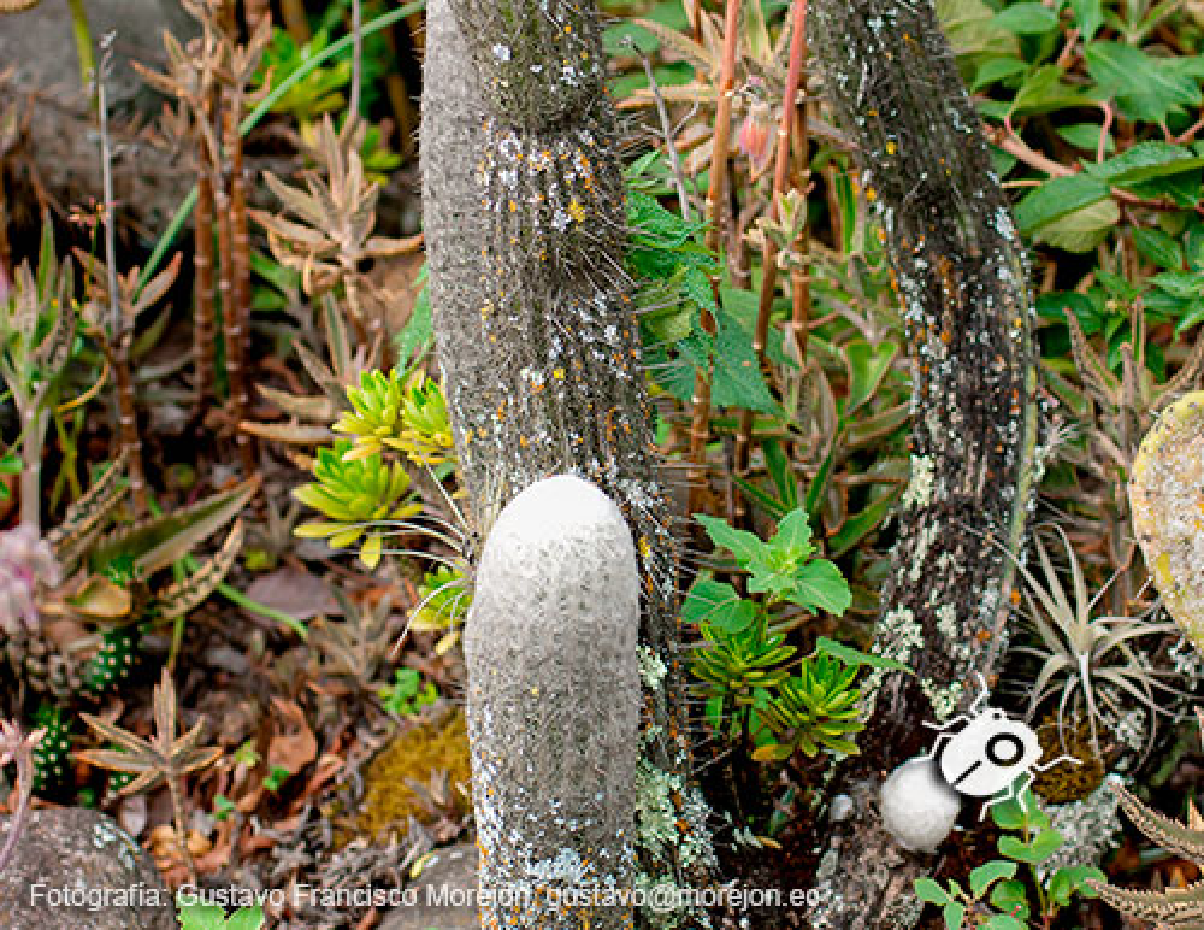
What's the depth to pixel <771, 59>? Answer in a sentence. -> The distance from the camera to pixel <771, 59> comes out to 83.1 cm.
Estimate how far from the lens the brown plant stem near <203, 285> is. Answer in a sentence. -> In this image, the depth of the brown plant stem near <203, 285> is roughly 100.4 cm.
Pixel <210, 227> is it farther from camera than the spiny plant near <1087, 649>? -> Yes.
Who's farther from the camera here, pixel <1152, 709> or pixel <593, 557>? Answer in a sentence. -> Comparing pixel <1152, 709> with pixel <593, 557>, the object at greater depth is pixel <1152, 709>.
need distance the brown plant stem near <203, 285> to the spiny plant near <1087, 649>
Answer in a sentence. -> The actual distance between the brown plant stem near <203, 285> and the spiny plant near <1087, 649> is close to 50.0 cm.
